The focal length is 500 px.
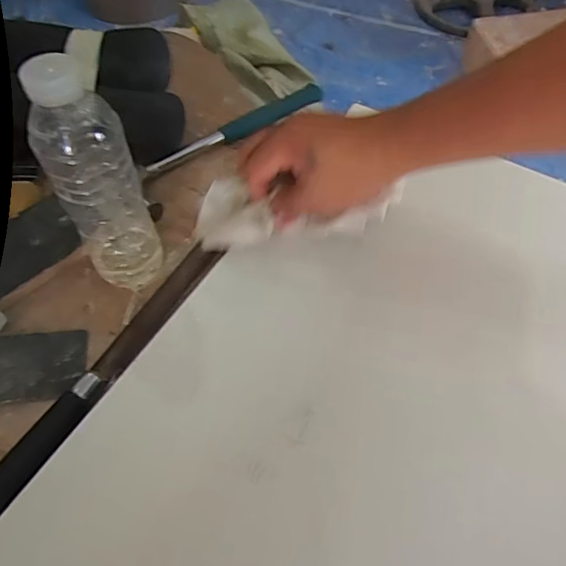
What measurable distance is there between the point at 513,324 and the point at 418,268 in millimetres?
82

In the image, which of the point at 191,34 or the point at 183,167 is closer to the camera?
the point at 183,167

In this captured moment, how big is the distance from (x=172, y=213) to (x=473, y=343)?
0.924 feet

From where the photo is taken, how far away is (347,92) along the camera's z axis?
68.00 inches

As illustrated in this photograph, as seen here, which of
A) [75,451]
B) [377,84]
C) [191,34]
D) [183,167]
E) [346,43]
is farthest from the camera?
[346,43]

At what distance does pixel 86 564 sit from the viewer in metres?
0.298

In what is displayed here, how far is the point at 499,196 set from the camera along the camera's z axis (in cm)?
44.7

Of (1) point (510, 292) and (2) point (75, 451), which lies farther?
(1) point (510, 292)

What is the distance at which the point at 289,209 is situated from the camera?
0.398 metres

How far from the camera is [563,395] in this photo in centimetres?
35.6

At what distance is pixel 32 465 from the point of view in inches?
12.64

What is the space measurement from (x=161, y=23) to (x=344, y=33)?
2.552 feet

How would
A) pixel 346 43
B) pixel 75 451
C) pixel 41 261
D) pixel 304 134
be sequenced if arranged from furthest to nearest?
pixel 346 43 > pixel 41 261 > pixel 304 134 > pixel 75 451

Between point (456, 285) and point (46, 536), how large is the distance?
0.332 metres

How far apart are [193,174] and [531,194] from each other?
1.028 feet

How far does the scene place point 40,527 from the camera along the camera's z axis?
30.3 centimetres

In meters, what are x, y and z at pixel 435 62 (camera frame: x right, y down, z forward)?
(0.542, -0.783, 1.782)

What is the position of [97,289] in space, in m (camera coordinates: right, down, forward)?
(-0.154, 0.005, 0.417)

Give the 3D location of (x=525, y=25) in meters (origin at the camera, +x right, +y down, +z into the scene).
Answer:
(0.817, -0.867, 1.689)

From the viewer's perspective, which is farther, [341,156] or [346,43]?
[346,43]

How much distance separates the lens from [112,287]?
41.8 cm

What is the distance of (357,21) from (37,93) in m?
2.107

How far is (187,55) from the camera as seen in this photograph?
873mm
